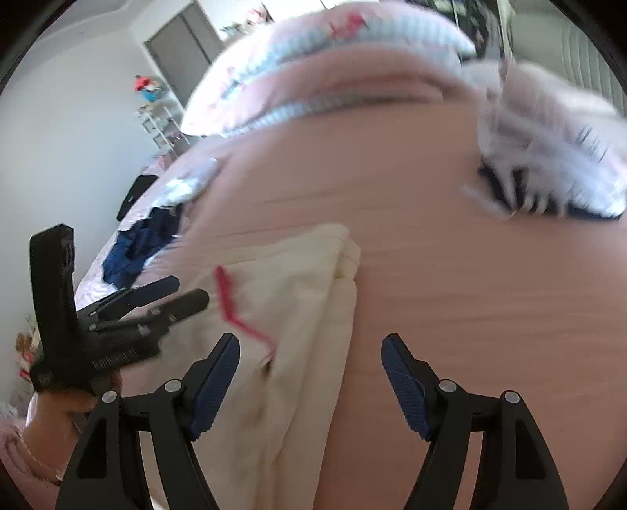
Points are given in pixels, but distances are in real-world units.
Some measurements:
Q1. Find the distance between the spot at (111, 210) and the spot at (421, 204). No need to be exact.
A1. 94 in.

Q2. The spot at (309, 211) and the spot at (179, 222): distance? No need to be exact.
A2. 11 in.

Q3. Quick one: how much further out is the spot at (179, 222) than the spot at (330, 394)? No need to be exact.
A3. 11 in.

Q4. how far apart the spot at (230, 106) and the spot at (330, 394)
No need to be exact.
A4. 32 in.

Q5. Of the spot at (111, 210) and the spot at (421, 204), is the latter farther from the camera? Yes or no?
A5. No.

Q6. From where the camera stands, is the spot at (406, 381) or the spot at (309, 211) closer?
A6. The spot at (406, 381).

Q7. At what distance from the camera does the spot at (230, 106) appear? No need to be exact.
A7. 24 in.

